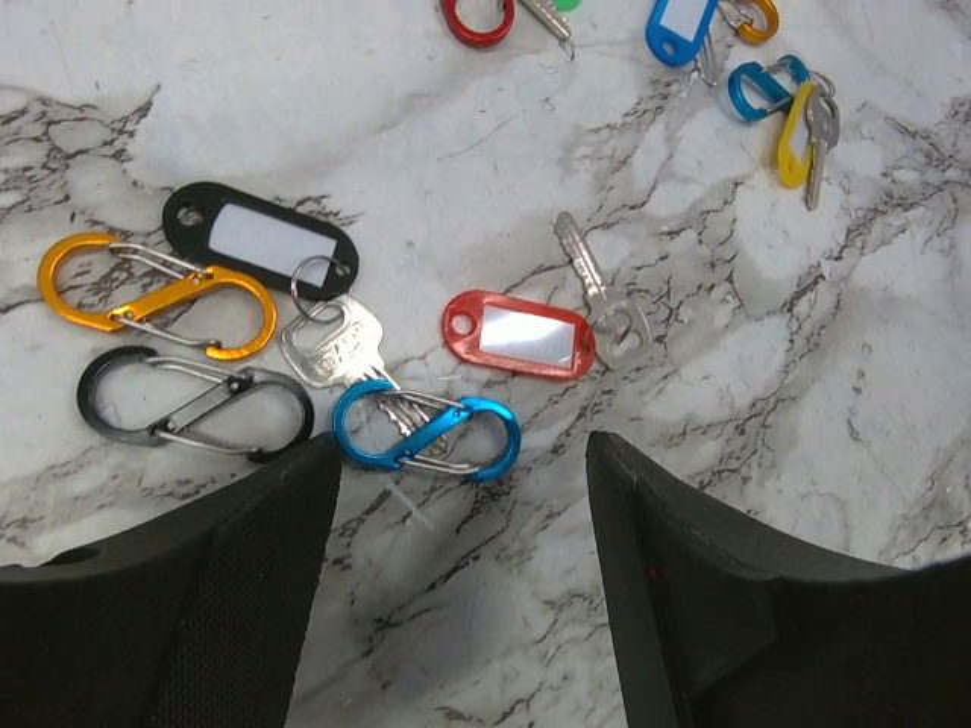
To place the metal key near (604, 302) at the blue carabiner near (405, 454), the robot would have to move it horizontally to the left in the image.
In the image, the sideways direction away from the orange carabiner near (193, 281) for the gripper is right.
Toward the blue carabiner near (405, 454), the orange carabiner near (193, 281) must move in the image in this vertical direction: down.
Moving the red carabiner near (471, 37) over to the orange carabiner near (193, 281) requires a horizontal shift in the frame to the left.
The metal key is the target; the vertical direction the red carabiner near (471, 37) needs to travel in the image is down.
